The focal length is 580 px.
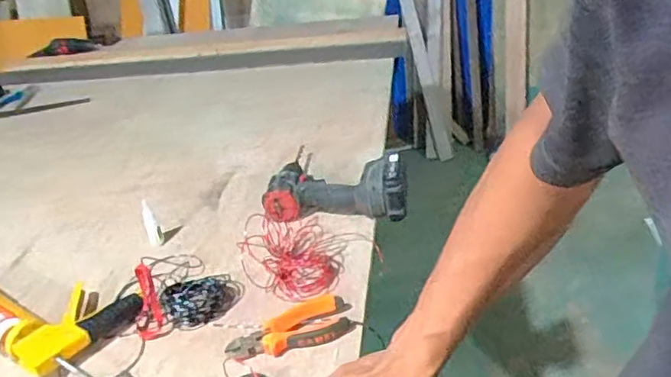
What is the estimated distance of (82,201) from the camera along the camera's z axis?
125.7 centimetres

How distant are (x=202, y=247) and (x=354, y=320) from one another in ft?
1.06

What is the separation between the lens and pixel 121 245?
1015mm

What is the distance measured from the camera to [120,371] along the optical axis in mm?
721

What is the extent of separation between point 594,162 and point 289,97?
4.271 feet

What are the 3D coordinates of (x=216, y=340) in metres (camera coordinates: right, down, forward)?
(-0.155, 0.199, 0.752)

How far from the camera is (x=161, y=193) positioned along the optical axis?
1127 mm

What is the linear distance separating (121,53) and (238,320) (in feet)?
5.37

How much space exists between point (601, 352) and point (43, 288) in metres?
1.65

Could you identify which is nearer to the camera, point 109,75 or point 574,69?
point 574,69

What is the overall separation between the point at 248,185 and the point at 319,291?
0.38 metres

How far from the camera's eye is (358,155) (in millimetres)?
1209

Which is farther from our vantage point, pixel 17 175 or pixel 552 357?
pixel 552 357

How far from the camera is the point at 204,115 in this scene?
155.4 cm

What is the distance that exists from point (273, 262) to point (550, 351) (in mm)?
1291

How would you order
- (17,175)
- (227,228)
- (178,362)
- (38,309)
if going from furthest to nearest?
(17,175), (227,228), (38,309), (178,362)

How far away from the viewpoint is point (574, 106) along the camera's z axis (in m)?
0.29

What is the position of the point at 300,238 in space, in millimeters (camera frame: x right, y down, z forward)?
(-54, 78, 901)

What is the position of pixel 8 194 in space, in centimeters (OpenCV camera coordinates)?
(-78.9, 1.6, 139.4)

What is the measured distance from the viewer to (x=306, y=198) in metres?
0.98

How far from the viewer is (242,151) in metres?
1.34

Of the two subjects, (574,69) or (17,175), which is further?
(17,175)

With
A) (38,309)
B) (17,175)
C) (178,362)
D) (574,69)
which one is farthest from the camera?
(17,175)
